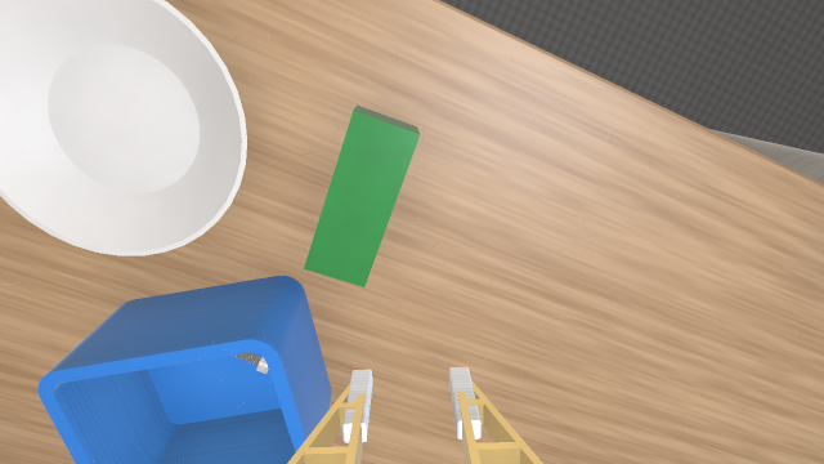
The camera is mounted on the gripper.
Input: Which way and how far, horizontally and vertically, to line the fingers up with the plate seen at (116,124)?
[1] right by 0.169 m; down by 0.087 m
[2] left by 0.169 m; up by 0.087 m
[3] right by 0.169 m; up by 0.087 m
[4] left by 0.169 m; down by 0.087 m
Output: [2] left by 0.169 m; up by 0.087 m
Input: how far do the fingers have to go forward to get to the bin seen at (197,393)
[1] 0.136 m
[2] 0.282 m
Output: [1] 0.136 m
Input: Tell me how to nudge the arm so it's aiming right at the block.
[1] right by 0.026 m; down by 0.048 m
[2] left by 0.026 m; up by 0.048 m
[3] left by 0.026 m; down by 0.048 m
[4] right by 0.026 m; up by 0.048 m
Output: [2] left by 0.026 m; up by 0.048 m
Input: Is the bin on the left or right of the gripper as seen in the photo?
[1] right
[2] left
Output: [2] left
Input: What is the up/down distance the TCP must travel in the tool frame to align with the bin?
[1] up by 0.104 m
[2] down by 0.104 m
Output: [2] down by 0.104 m
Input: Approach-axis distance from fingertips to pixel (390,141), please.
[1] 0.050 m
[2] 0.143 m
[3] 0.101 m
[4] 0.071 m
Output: [3] 0.101 m
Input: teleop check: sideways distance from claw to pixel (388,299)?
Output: Left by 0.014 m
